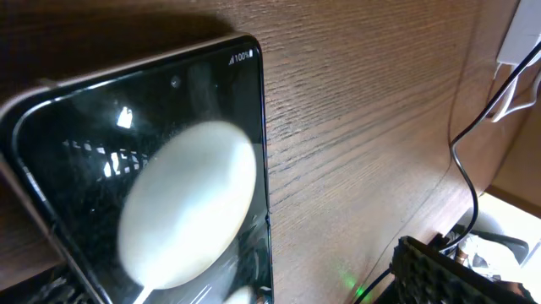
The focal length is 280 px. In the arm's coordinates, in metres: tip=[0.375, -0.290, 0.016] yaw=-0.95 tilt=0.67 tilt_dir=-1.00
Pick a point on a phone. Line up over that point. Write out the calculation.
Phone: at (87, 126)
Where the gripper would land: (237, 219)
Gap right in the image ≈ -0.039 m
Gap up in the image ≈ 0.050 m
Image right, in the arm's axes = (cos(yaw), sin(yaw)) = (cos(-0.95), sin(-0.95)) = (0.582, -0.813)
Image up, in the arm's axes = (-sin(yaw), cos(yaw)) = (0.813, 0.582)
Move = gap right × image right + gap up × image up = -0.039 × (0.582, -0.813) + 0.050 × (0.813, 0.582) = (0.018, 0.061) m
Target = tip + move = (0.375, -0.290) + (0.018, 0.061) = (0.393, -0.229) m
Distance to move = √(0.018² + 0.061²) = 0.064 m
Already lined up (within 0.02 m)? 0.064 ≥ 0.02, so no
